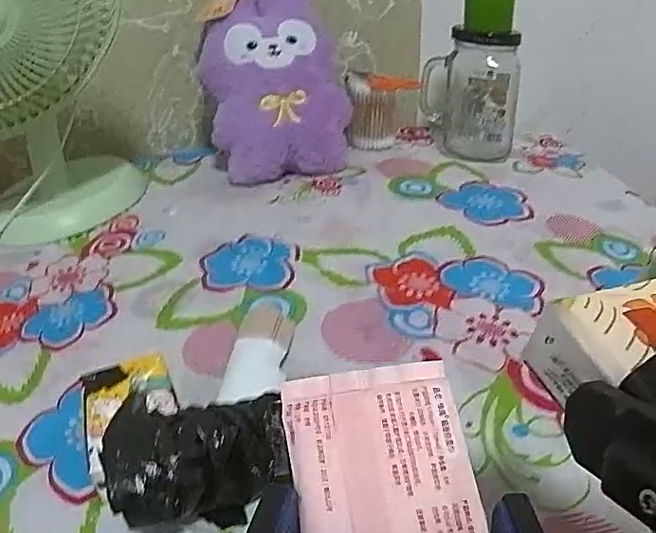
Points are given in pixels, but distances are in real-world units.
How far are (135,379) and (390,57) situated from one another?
20.74 inches

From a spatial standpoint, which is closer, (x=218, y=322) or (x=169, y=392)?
(x=169, y=392)

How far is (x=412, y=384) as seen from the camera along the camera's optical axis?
13.0cm

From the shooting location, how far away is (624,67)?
2.410 feet

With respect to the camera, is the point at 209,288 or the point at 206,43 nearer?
the point at 209,288

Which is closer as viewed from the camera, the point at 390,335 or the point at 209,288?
the point at 390,335

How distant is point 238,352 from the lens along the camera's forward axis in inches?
12.46

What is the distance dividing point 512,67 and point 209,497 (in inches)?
20.00

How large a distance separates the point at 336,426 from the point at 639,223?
0.460 meters

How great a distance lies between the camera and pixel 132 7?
22.93 inches

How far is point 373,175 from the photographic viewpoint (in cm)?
57.1

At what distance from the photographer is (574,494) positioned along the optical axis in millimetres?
239

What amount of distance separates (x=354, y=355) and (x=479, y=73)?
0.361 meters

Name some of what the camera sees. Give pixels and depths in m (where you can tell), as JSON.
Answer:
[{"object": "white sock", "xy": [258, 355], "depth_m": 0.314}, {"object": "black crumpled bag", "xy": [187, 459], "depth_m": 0.223}, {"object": "yellow-black packet", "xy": [125, 393]}]

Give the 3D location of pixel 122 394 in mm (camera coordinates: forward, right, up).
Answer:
(282, -106, -62)

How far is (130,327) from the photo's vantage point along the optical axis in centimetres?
37.4

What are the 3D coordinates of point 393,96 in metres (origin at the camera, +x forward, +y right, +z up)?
(0.613, 0.068, 0.186)

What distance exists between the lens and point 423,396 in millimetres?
128
